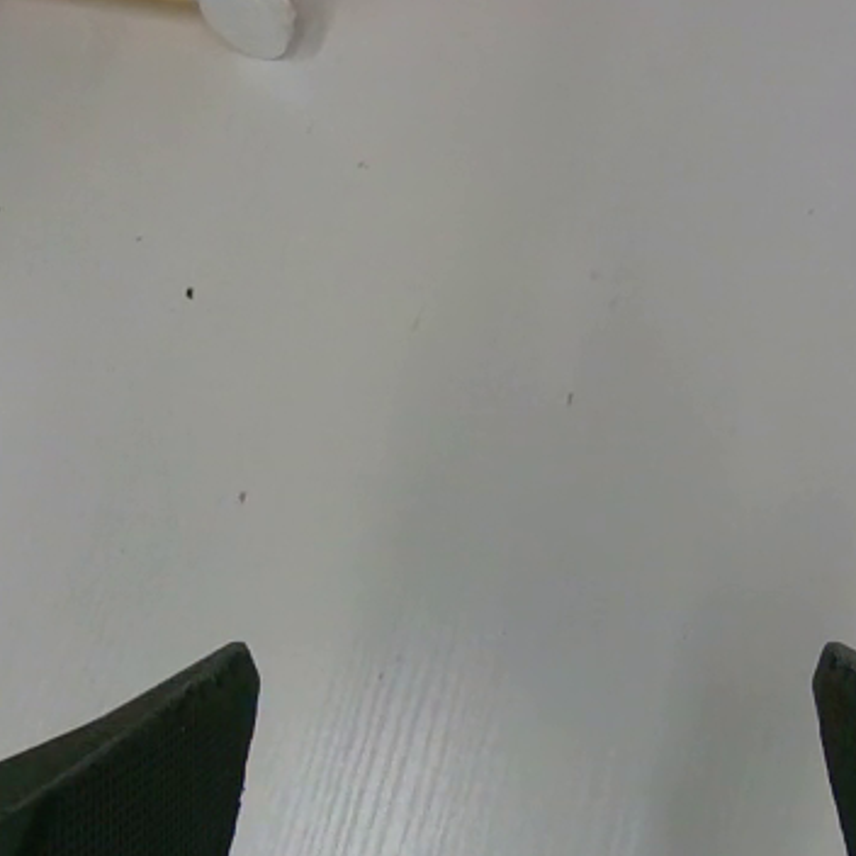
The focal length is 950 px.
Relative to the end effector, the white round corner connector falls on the left.
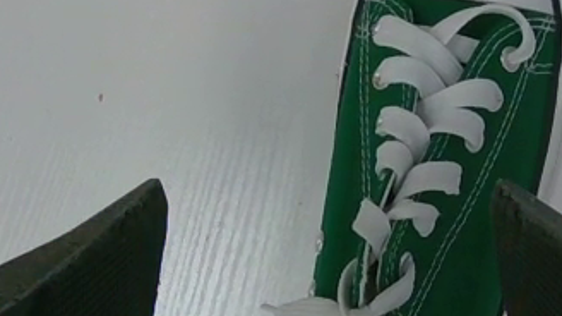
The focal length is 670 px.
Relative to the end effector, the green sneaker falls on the right.
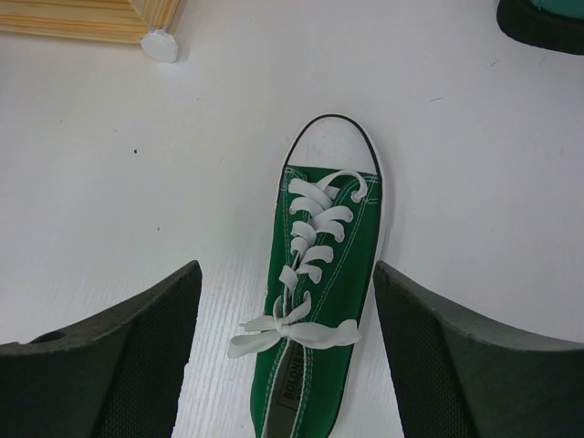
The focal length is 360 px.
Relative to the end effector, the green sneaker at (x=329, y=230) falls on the right.
